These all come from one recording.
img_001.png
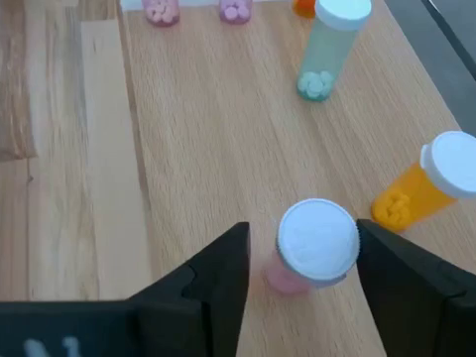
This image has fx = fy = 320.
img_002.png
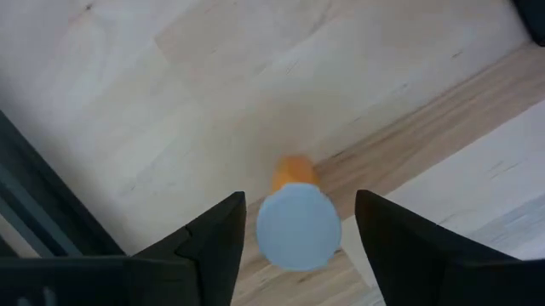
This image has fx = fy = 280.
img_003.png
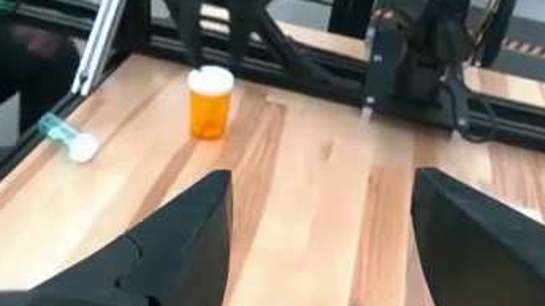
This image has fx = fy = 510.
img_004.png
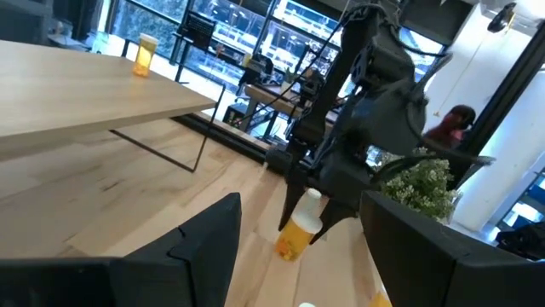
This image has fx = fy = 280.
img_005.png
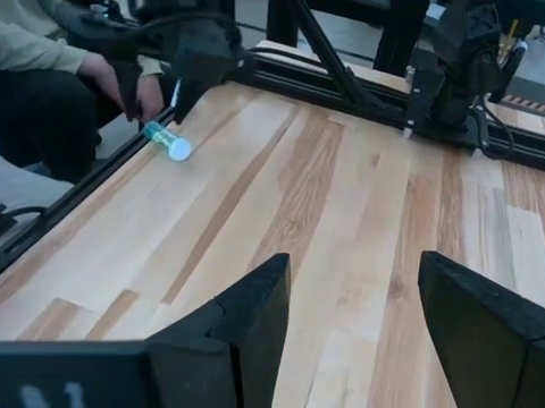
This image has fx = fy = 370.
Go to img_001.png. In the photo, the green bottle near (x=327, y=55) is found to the right of the gripper.
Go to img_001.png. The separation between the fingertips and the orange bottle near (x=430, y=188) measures 5.7 cm.
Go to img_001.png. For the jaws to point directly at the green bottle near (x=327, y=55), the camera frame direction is up.
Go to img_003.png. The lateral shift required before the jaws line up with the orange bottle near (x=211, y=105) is 7.8 cm to the left.
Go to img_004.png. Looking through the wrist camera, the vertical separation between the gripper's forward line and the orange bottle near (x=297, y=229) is 16.3 cm down.
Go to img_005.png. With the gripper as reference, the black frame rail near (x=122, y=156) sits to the left.
